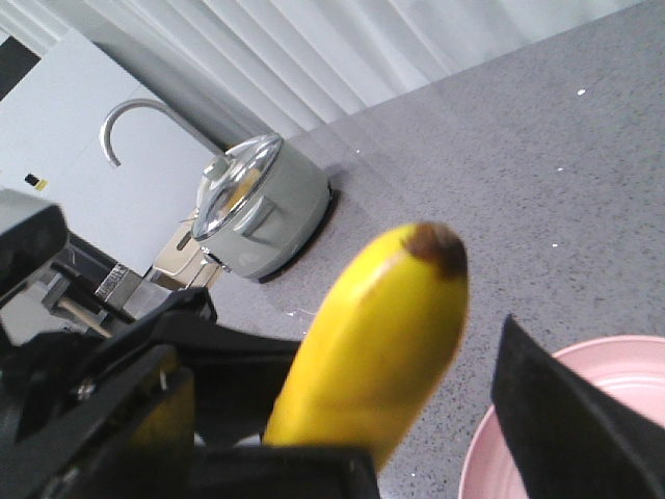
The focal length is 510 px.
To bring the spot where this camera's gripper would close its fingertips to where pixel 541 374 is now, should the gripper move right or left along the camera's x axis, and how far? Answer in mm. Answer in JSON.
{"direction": "right", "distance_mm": 35}

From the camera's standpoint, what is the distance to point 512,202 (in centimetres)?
54.2

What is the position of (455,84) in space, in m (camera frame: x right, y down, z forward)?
(0.205, -0.248, 0.834)

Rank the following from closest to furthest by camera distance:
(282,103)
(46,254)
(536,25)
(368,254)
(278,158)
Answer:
(368,254) < (46,254) < (536,25) < (278,158) < (282,103)

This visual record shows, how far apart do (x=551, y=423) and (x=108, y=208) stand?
1879 millimetres

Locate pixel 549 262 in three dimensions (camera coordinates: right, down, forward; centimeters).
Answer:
(19.4, 2.2, 45.4)

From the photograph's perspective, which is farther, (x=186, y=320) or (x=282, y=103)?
(x=282, y=103)

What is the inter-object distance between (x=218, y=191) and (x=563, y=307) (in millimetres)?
671

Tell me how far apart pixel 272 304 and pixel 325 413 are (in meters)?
0.696

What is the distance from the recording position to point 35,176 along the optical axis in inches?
66.17

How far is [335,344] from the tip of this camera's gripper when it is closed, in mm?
12

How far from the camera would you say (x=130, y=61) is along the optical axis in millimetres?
1701

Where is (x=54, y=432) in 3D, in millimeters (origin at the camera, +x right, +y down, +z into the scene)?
(-42, 30, 79)

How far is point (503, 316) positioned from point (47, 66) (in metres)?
1.704

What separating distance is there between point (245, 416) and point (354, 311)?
0.097m

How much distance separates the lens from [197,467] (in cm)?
14.4

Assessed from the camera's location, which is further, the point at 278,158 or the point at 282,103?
the point at 282,103

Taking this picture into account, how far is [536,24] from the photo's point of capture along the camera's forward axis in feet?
2.267

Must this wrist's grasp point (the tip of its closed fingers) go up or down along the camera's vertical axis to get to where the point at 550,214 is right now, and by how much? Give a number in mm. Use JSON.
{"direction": "up", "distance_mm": 54}

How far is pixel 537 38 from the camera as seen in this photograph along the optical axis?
2.331ft

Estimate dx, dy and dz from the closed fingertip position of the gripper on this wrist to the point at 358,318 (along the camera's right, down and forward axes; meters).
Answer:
(0.004, -0.013, 0.004)

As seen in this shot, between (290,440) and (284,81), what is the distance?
113.3cm

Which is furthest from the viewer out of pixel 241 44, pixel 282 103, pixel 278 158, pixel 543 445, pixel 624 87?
pixel 282 103

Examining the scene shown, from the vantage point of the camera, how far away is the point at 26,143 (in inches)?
65.22

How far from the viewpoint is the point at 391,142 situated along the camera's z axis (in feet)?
2.885

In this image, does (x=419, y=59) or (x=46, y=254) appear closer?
(x=46, y=254)

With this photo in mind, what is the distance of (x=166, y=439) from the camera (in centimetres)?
10.2
